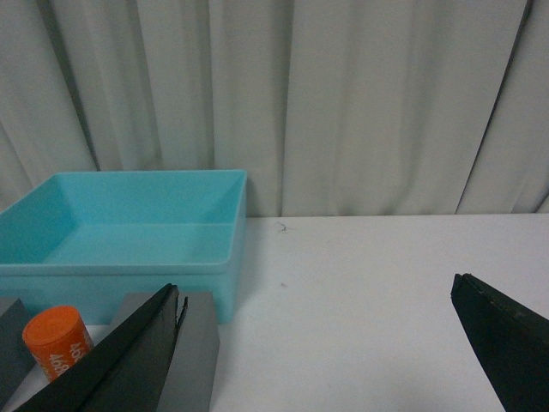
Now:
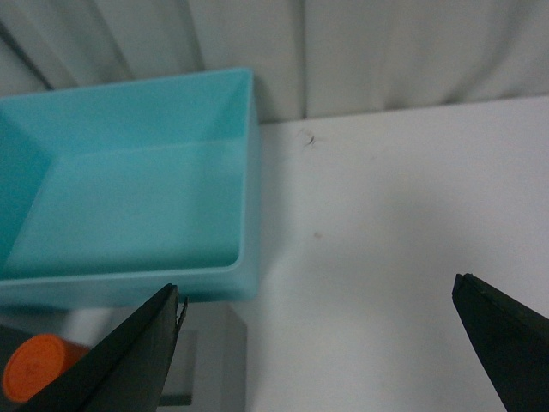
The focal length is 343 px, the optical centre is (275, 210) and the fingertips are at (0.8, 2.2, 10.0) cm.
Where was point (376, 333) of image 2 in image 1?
[324, 350]
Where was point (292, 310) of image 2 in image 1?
[258, 332]
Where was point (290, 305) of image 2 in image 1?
[257, 329]
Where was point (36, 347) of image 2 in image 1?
[57, 312]
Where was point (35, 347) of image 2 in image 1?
[56, 312]
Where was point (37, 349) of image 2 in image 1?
[58, 313]
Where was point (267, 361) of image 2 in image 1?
[233, 367]
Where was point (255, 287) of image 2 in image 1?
[231, 308]
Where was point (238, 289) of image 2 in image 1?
[220, 298]
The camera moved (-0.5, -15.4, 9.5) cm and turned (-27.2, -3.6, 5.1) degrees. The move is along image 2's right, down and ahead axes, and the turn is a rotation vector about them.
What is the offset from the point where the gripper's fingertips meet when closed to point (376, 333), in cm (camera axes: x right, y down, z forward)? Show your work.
Same point in image 1: (324, 350)
Lens distortion: small
With the camera's turn undone = (324, 350) rotated by (27.2, 3.6, -5.1) degrees = (347, 175)
Disparity in y = 175 − 333 = -158 px
Pixels from centre = 175 − 210 = -35 px
Depth = (focal length × move down − pixels from centre × move ahead) ÷ disparity = (343 × (-15.4) − (-35) × 9.5) ÷ (-158) = (-5282.2 − (-332.5)) ÷ (-158) = -4949.7 ÷ (-158) = 31.3 cm
Right of the camera = (x − centre x) × depth ÷ focal length = (376 − 275) × 31.3 ÷ 343 = 9.2 cm
Down from the camera = (y − centre y) × depth ÷ focal length = (333 − 210) × 31.3 ÷ 343 = 11.2 cm
Offset = (right, down, depth) − fingertips = (9.2, 11.2, 31.3) − (0.8, 2.2, 10.0) = (8.4, 9.0, 21.3) cm
Between the fingers? no
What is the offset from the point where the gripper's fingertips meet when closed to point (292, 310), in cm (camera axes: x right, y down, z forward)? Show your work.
Same point in image 1: (258, 332)
Lens distortion: small
With the camera's turn undone = (258, 332) rotated by (27.2, 3.6, -5.1) degrees = (283, 164)
Disparity in y = 164 − 310 = -146 px
Pixels from centre = 164 − 210 = -46 px
Depth = (focal length × move down − pixels from centre × move ahead) ÷ disparity = (343 × (-15.4) − (-46) × 9.5) ÷ (-146) = (-5282.2 − (-437)) ÷ (-146) = -4845.2 ÷ (-146) = 33.2 cm
Right of the camera = (x − centre x) × depth ÷ focal length = (292 − 275) × 33.2 ÷ 343 = 1.6 cm
Down from the camera = (y − centre y) × depth ÷ focal length = (310 − 210) × 33.2 ÷ 343 = 9.7 cm
Offset = (right, down, depth) − fingertips = (1.6, 9.7, 33.2) − (0.8, 2.2, 10.0) = (0.8, 7.5, 23.2) cm
Between the fingers? no
